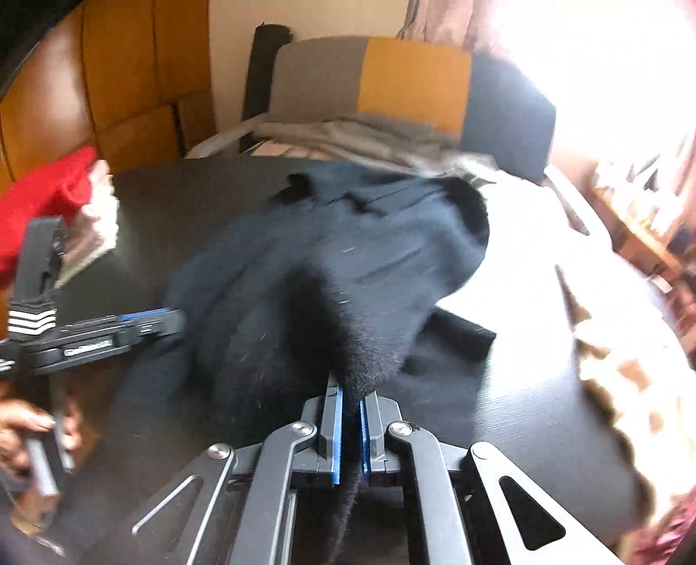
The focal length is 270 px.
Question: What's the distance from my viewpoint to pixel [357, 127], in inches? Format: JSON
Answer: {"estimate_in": 28.1}

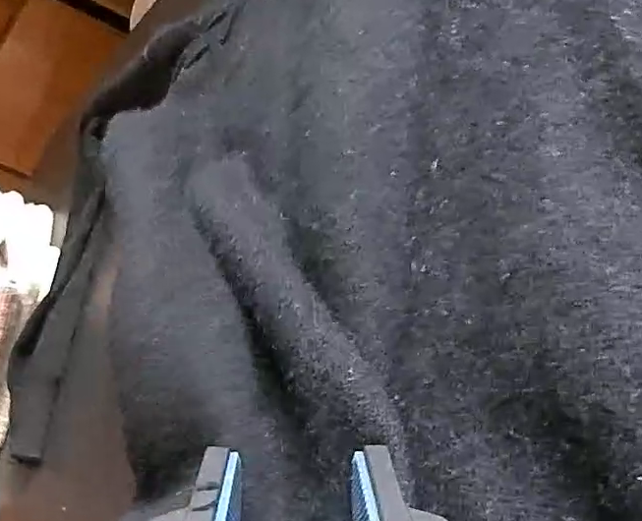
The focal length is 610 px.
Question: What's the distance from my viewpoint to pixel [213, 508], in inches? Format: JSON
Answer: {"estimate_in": 3.7}

